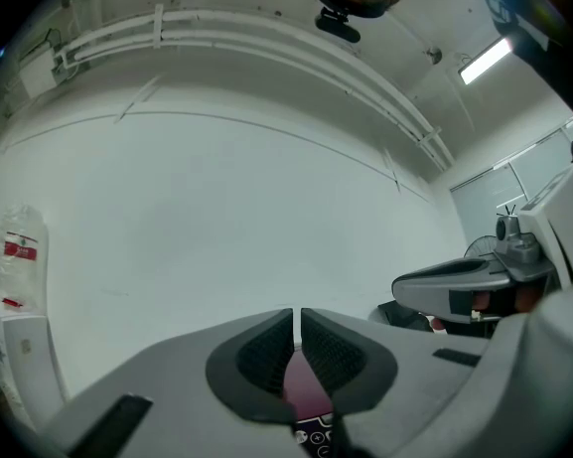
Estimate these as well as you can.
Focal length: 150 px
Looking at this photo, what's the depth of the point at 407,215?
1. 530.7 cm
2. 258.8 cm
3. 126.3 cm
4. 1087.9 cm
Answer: 3.
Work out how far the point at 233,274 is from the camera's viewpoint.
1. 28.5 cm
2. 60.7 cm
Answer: 2.
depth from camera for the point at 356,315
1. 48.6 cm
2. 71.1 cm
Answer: 2.
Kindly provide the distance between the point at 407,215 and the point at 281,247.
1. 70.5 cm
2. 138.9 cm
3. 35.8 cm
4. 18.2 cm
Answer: 2.
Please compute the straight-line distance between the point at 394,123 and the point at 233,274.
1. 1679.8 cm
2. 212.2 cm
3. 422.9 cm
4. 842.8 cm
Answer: 2.
